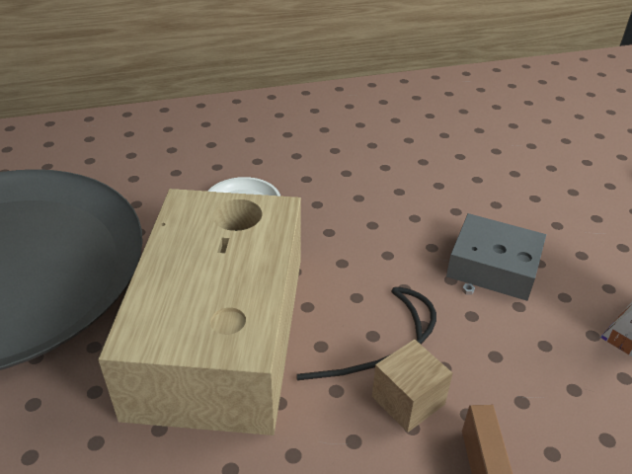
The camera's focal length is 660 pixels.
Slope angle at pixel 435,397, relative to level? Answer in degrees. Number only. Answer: 90
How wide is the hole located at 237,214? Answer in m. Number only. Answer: 0.043
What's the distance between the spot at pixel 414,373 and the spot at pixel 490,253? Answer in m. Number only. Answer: 0.169
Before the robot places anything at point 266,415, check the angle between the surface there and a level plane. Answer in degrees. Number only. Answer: 90
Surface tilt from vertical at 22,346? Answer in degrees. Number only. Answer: 89
